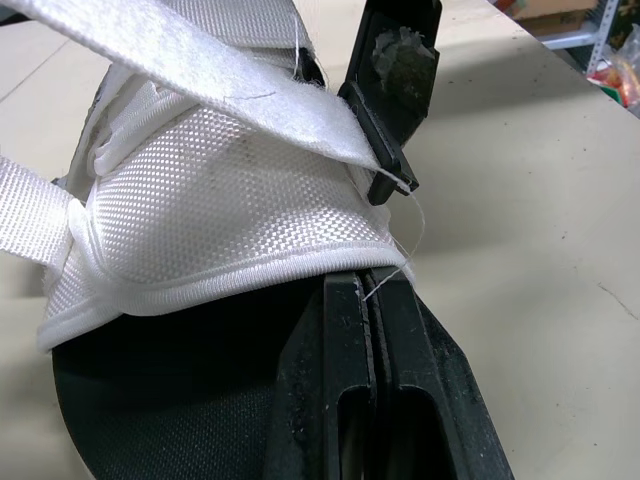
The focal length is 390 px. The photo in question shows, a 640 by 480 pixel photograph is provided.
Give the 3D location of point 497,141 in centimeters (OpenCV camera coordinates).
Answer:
(8.1, -4.6, 18.1)

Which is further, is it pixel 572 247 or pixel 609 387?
pixel 572 247

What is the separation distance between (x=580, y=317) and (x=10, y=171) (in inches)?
6.98

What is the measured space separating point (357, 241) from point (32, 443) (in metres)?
0.107

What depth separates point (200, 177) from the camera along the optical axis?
0.300ft

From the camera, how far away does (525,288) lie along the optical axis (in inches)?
4.98

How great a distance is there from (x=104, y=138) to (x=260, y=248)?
7.3 cm

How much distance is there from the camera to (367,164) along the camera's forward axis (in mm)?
83

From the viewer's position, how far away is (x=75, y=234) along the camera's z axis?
115 mm

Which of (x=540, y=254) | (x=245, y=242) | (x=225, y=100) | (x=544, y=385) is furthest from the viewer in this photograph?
(x=540, y=254)

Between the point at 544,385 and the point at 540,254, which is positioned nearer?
the point at 544,385

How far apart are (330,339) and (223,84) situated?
0.045 meters

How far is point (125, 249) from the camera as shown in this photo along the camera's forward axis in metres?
0.097

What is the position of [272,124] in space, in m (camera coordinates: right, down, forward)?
(-0.009, -0.021, 0.069)

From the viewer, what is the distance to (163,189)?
9.5 centimetres

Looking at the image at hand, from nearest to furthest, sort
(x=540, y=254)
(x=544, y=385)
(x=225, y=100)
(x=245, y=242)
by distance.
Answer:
(x=225, y=100), (x=245, y=242), (x=544, y=385), (x=540, y=254)

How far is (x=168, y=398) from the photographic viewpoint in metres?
0.100

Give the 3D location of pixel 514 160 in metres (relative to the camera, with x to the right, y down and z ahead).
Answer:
(0.084, -0.035, 0.171)

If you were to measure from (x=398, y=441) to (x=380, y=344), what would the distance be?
15mm

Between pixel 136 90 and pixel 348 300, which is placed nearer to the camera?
pixel 348 300

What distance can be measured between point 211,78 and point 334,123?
1.25 inches

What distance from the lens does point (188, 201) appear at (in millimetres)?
91

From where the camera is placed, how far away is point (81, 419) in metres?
0.102
